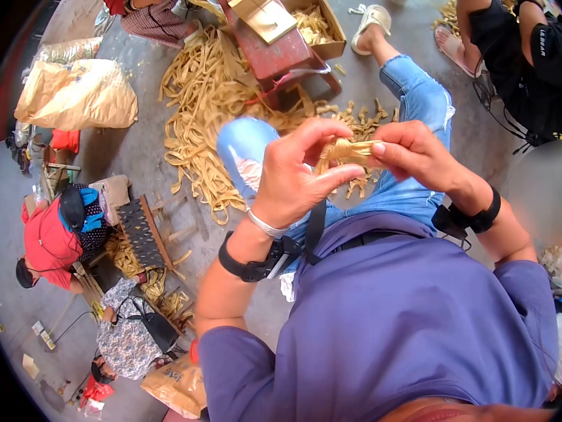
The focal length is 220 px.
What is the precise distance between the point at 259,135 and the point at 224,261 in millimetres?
222

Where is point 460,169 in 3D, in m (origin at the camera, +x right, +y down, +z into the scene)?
(0.194, -0.045, 0.172)

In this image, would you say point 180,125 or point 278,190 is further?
point 180,125

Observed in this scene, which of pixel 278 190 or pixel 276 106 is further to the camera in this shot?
pixel 276 106

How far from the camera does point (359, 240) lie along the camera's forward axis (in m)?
0.346

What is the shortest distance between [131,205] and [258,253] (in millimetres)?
796

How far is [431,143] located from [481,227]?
0.143 m

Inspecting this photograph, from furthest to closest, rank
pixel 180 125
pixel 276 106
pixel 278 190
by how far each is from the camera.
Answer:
pixel 180 125, pixel 276 106, pixel 278 190

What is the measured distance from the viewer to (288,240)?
29.5 cm

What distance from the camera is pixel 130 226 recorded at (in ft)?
2.597

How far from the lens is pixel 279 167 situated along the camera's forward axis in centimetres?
18.9

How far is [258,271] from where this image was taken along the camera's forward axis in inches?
10.19

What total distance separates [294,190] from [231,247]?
0.349ft

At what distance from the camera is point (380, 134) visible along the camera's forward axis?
0.201 meters

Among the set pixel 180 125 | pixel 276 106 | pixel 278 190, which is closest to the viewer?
pixel 278 190

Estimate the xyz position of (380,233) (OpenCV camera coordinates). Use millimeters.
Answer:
(169, 38, 339)

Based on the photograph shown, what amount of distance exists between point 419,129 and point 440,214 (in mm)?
146

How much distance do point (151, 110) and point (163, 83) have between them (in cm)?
16.7

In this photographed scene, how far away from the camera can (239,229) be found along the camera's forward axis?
0.241 m

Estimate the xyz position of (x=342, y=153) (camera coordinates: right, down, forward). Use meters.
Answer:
(0.061, -0.058, 0.203)

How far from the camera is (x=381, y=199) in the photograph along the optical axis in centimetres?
42.2

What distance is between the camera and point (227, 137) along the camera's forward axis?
36.5 centimetres
